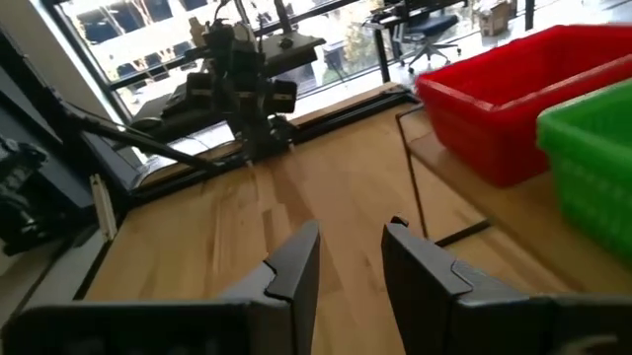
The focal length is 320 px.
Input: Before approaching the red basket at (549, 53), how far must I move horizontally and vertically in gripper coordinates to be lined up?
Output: It's 20.6 cm to the right and 6.1 cm up.
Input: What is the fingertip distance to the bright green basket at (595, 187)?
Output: Roughly 13.6 cm.
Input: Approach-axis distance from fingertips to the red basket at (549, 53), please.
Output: The red basket at (549, 53): 22.9 cm.
